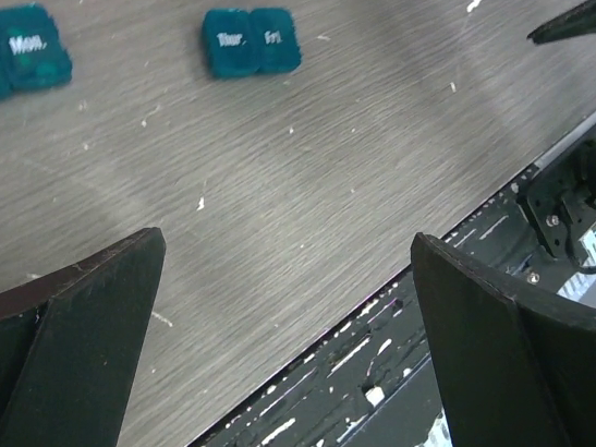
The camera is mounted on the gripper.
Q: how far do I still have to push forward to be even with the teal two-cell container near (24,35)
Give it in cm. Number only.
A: 11
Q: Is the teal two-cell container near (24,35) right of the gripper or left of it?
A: left
